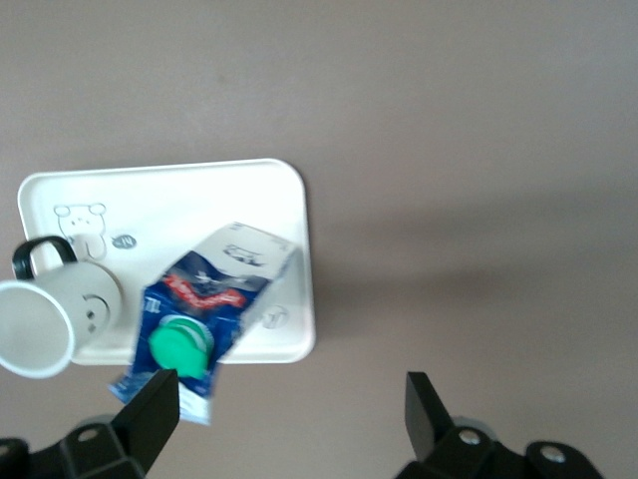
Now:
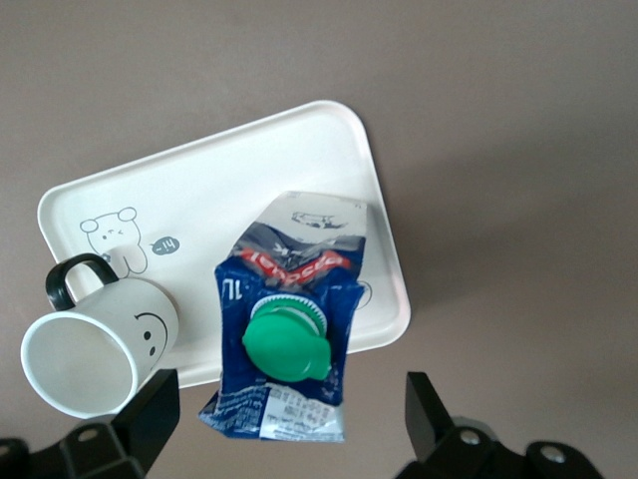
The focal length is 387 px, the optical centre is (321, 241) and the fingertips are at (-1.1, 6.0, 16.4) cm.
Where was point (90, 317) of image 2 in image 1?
[44, 291]
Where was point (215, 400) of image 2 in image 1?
[123, 380]
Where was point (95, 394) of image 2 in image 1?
[33, 355]
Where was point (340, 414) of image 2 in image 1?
[209, 406]
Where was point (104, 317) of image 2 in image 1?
[56, 294]
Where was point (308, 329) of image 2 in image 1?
[193, 344]
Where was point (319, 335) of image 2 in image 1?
[203, 351]
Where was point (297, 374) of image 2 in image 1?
[182, 372]
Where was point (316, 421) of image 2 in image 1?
[191, 407]
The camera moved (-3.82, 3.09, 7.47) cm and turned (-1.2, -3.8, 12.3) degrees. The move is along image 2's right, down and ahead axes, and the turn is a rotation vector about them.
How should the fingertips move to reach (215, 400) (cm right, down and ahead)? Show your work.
Match in image 1: (123, 380)
Lens distortion: small, but there's too little parallax to triangulate reliably
Depth by eye ≈ 16.0 cm
Right of the camera = (x − centre x) × depth ÷ focal length = (215 − 321) × 16.0 ÷ 387 = -4.4 cm
Down from the camera = (y − centre y) × depth ÷ focal length = (400 − 241) × 16.0 ÷ 387 = 6.6 cm
From the fingertips = (right, down, depth) − fingertips = (-4.4, 6.6, 16.0) − (-1.1, 6.0, 16.4) = (-3.3, 0.6, -0.4) cm
Between the fingers? maybe
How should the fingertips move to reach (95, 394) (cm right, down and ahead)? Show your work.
Match in image 1: (33, 355)
Lens distortion: small
Without the rotation = (33, 355) rotated by (1.2, 3.8, -12.3) degrees = (101, 395)
Parallax in x = 101 − 95 = 6 px, too small to triangulate
Depth by eye ≈ 33.1 cm
Right of the camera ≈ -19.6 cm
Down from the camera ≈ 13.3 cm
From the fingertips = (right, down, depth) − fingertips = (-19.6, 13.3, 33.1) − (-1.1, 6.0, 16.4) = (-18.5, 7.3, 16.7) cm
Between the fingers? no
